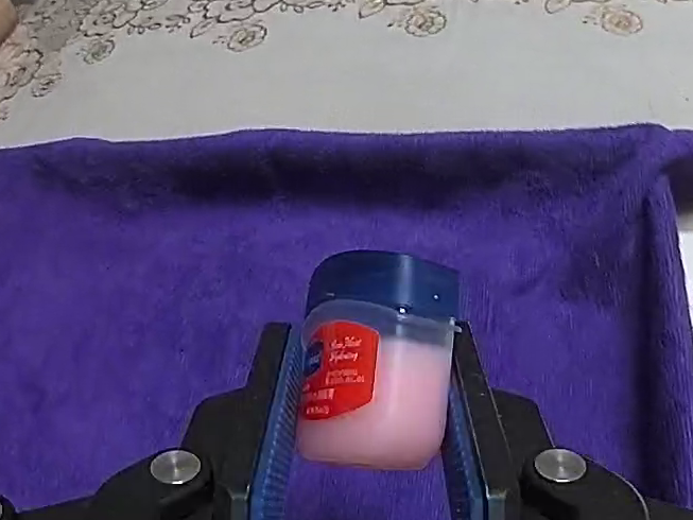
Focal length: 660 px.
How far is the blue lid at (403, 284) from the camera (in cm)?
12.0
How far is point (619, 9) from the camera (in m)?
0.34
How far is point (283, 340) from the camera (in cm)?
10.7
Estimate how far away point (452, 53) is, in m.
0.34
